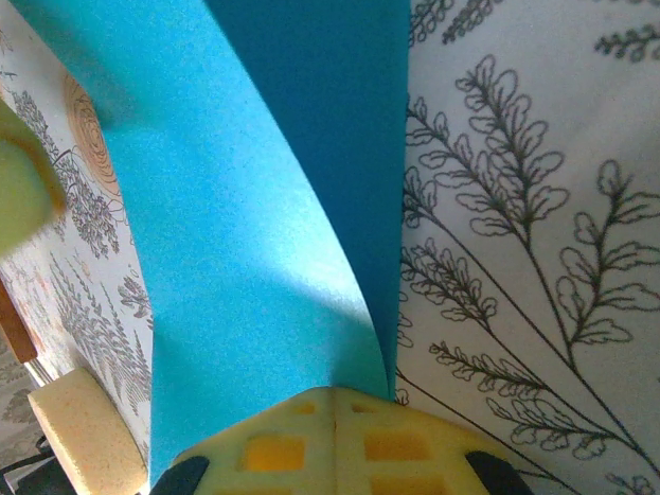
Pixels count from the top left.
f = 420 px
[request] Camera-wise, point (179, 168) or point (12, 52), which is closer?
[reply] Point (179, 168).
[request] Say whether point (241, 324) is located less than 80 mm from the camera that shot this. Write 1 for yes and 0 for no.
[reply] 0
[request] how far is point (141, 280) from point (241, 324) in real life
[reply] 62 mm.
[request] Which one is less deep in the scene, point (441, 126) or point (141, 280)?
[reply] Point (441, 126).
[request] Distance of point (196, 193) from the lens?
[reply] 97 mm.
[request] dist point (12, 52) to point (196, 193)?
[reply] 114 mm.
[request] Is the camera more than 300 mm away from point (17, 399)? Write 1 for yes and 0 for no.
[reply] 1
